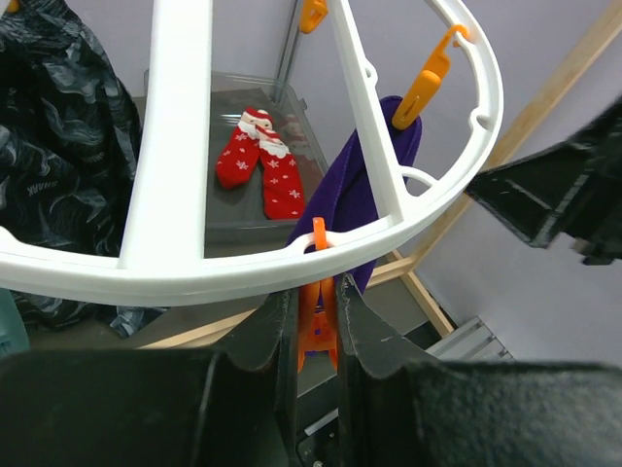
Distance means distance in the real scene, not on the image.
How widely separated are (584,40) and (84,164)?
521 mm

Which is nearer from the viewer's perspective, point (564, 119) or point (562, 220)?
point (562, 220)

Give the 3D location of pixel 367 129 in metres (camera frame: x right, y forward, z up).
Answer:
(0.021, 0.153, 0.042)

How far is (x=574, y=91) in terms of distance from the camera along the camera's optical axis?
453mm

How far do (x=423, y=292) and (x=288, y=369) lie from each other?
2.066ft

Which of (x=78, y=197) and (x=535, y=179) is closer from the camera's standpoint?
(x=535, y=179)

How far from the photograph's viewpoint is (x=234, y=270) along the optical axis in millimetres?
101

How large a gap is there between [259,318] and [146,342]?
0.475m

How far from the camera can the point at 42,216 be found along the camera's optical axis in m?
0.359

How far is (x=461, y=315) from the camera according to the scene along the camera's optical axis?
0.711 m

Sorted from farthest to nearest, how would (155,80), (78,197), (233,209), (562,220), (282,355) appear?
(233,209) → (78,197) → (562,220) → (155,80) → (282,355)

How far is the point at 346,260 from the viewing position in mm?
120

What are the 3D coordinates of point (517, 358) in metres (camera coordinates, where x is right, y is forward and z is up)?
(0.339, 0.634, -0.209)

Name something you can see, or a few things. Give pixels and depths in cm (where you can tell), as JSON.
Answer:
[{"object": "hanger", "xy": [194, 264]}, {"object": "orange clip", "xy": [316, 336], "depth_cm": 12.5}]

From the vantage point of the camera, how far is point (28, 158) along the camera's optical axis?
317 millimetres

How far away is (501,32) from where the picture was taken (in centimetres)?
51.0

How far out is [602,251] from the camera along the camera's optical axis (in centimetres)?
22.2

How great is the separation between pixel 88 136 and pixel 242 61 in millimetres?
656
